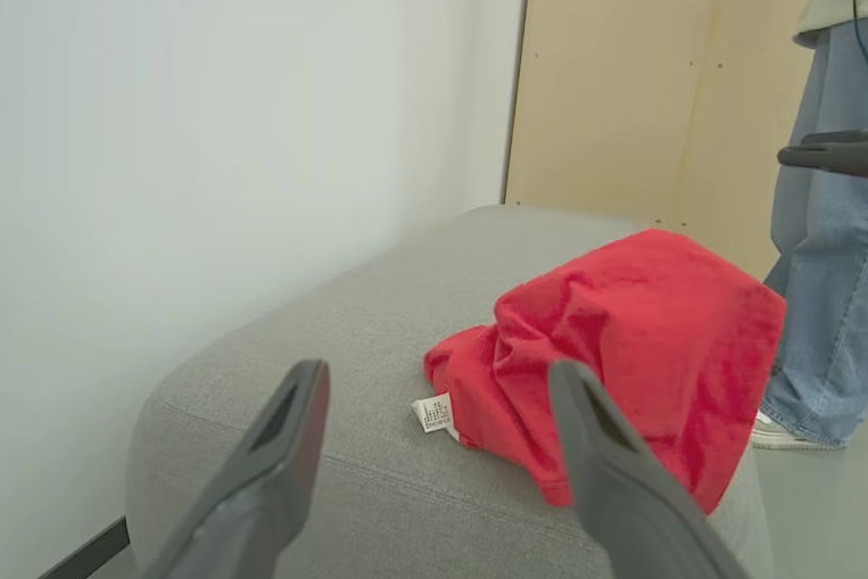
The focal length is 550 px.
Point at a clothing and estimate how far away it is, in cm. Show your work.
Location: (655, 335)
Endpoints: (499, 298), (745, 447)
Size in pixels = √((745 − 499)² + (447 − 298)²) = 288 px
True size ≈ 21.3 cm
Depth = focal length × true size / size in pixels = 550 × 21.3 / 288 = 40.7 cm
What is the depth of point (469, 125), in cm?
162.9
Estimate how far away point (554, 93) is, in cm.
195.2
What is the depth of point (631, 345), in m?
0.381
